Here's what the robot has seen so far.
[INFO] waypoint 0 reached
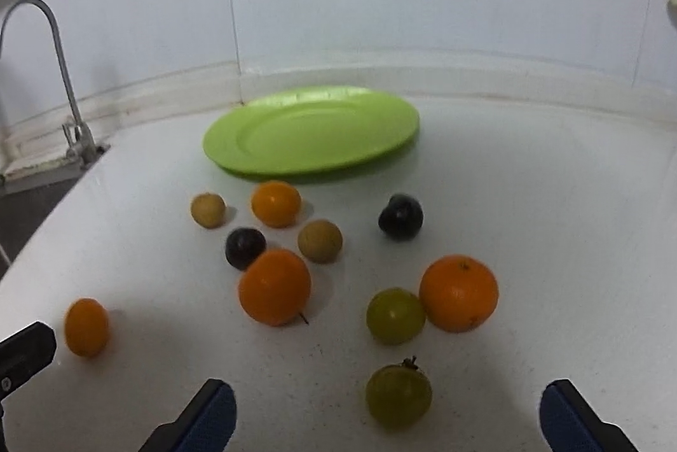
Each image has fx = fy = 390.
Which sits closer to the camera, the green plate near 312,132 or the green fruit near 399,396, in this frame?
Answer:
the green fruit
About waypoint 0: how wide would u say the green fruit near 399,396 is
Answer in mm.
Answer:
~29 mm
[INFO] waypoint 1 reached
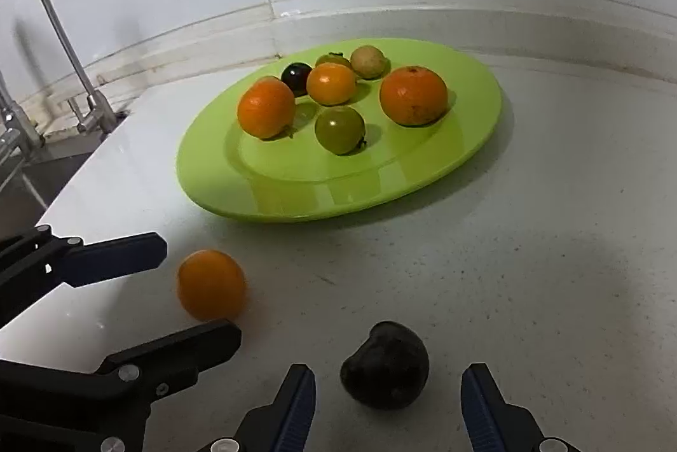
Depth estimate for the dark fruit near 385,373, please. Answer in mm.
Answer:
~122 mm
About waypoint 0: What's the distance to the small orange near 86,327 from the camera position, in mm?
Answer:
~169 mm
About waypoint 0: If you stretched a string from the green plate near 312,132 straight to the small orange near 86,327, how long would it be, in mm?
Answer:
~285 mm
